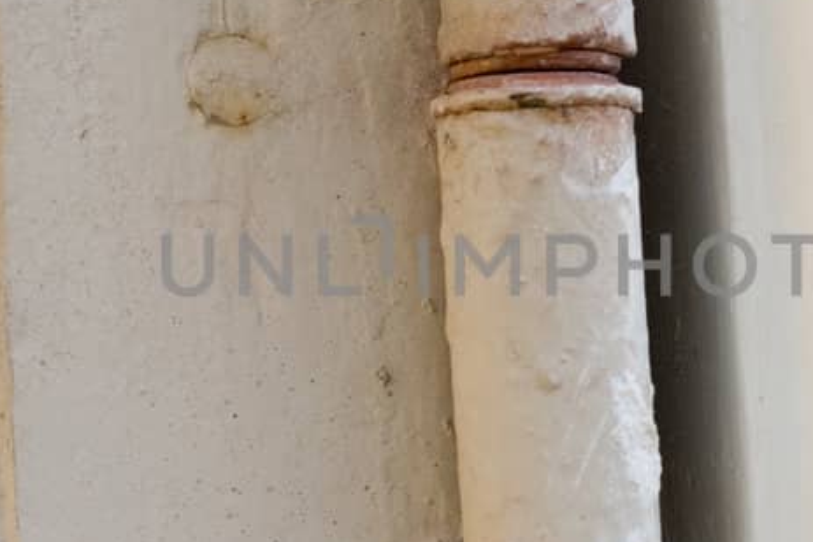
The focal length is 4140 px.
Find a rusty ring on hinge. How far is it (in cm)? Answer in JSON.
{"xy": [538, 60], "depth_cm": 38.0}
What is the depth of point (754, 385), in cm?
39.5
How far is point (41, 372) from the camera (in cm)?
38.6
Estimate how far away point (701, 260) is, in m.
0.40
